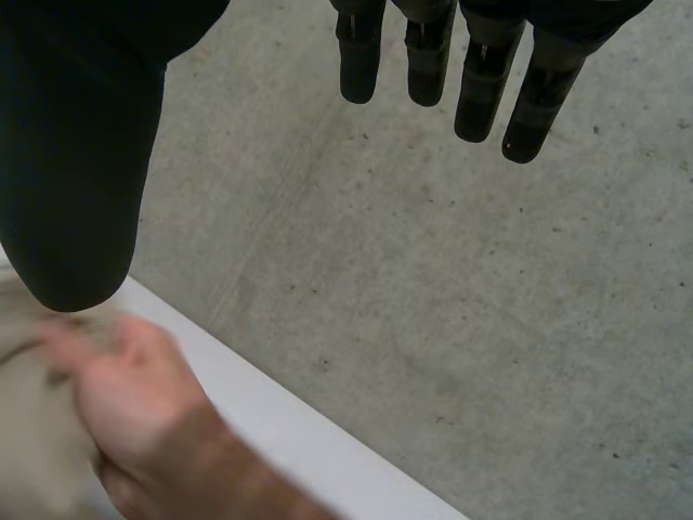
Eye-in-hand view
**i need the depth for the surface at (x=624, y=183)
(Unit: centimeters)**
About 59.9 centimeters.

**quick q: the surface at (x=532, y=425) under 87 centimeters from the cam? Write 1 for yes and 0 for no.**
1

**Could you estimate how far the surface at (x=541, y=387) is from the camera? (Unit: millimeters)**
About 631 millimeters.

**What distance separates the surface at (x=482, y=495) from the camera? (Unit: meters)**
About 0.654 meters.

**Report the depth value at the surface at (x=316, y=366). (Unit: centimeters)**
About 70.8 centimeters.

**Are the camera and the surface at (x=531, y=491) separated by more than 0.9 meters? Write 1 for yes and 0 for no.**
0

